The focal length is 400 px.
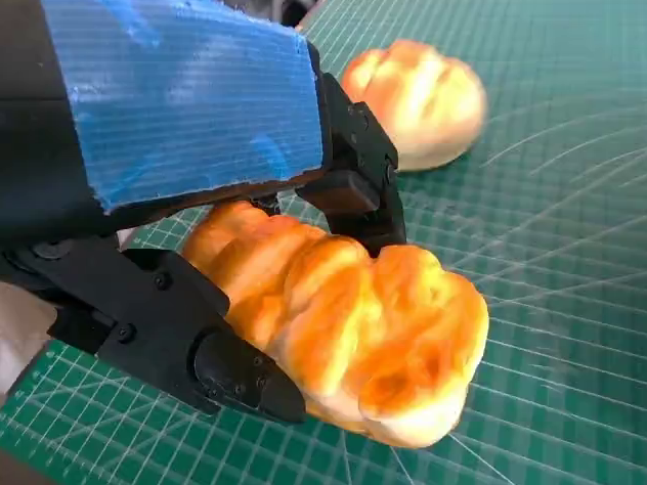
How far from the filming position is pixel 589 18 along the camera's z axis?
0.900 ft

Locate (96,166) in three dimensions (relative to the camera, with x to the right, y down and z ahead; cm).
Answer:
(-3.1, -1.1, 5.5)

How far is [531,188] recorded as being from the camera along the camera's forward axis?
0.195 m

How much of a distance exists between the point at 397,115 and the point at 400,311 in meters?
0.109

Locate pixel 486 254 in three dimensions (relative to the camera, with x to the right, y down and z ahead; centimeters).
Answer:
(7.2, 0.5, 17.8)

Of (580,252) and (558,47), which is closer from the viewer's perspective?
(580,252)

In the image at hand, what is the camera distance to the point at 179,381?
0.081 metres

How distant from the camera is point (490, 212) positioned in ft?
0.627

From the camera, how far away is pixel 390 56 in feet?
0.664

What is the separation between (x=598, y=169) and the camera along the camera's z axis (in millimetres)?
196

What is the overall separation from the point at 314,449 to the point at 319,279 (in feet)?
0.225

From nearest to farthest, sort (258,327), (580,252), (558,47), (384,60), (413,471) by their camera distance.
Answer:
(258,327) < (413,471) < (580,252) < (384,60) < (558,47)

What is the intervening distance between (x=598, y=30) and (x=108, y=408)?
1.172 ft

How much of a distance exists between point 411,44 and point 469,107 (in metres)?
0.048

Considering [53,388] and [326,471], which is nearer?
[326,471]

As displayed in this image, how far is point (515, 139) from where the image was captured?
0.714ft

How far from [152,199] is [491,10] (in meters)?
0.332

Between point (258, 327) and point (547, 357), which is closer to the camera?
point (258, 327)

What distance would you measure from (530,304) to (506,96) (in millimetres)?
141

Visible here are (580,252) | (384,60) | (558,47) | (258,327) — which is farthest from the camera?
(558,47)

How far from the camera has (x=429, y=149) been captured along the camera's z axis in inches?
7.72

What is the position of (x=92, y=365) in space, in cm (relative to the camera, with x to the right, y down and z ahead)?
(-10.2, 5.4, 17.5)

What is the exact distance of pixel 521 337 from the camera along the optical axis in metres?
0.153
